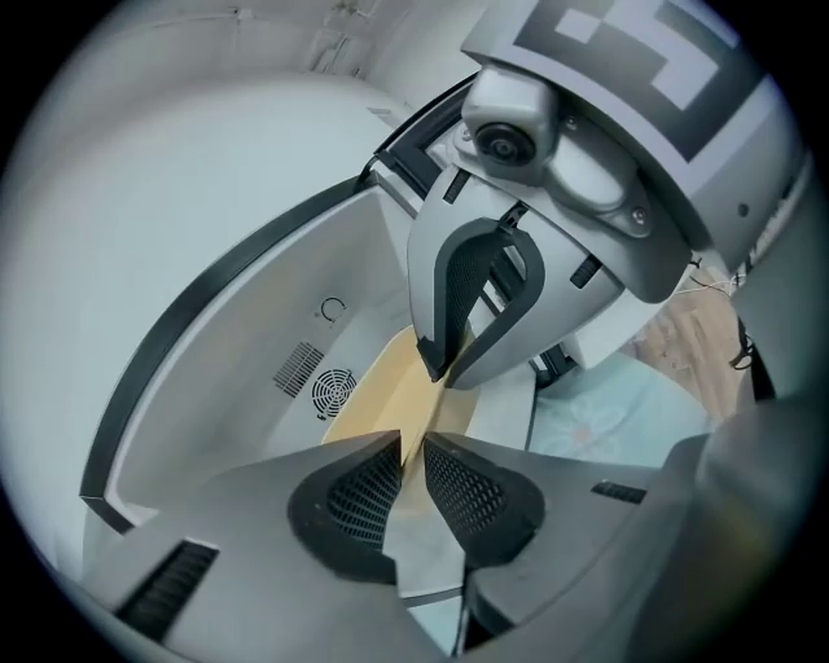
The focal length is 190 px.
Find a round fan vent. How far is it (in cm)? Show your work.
Position in the image: (333, 386)
Endpoints: (318, 409), (345, 369)
Apparent size = sqrt((345 - 318)**2 + (409 - 369)**2) = 48 px
True size ~ 8.1 cm
Distance from the camera = focal length * true size / apparent size = 190 * 8.1 / 48 = 32.1 cm
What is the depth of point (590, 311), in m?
0.077
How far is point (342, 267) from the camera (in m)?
0.309
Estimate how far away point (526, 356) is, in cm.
10.2
